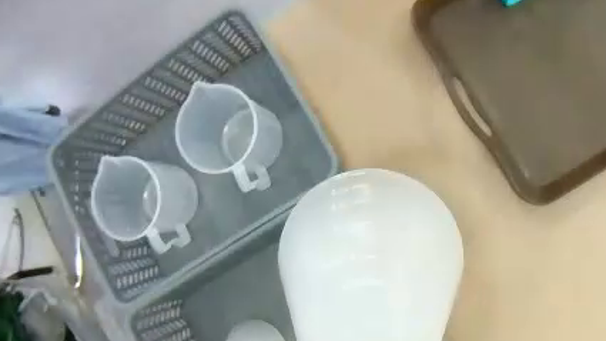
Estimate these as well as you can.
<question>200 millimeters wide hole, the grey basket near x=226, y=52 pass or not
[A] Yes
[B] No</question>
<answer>B</answer>
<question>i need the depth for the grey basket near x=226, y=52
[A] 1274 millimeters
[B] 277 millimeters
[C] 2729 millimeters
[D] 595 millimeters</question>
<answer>D</answer>
